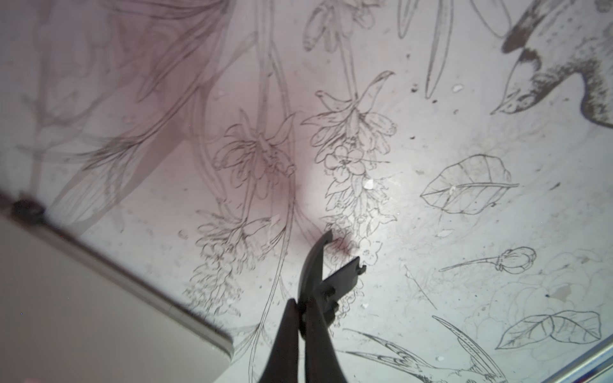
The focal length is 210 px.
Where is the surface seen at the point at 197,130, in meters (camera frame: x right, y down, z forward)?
(-0.057, -0.030, 0.119)

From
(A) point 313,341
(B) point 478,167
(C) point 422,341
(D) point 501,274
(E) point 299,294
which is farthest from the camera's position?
(C) point 422,341

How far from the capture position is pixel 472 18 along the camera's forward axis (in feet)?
0.313

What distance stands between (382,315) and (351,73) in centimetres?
15.0

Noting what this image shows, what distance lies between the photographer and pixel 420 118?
4.34 inches

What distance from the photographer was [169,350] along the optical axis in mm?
163

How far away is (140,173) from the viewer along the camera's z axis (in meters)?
0.129

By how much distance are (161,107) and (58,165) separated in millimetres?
79

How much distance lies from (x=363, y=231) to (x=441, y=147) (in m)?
0.060

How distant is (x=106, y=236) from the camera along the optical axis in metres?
0.146

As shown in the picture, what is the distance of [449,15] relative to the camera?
0.096m

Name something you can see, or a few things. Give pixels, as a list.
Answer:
- receiver (344, 275)

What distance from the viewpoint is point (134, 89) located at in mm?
114

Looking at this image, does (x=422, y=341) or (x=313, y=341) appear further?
(x=422, y=341)

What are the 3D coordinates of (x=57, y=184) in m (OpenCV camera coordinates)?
(-0.154, -0.002, 0.135)

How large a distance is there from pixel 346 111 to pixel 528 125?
91 millimetres

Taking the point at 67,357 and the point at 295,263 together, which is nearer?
the point at 295,263

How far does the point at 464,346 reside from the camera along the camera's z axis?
0.159 meters
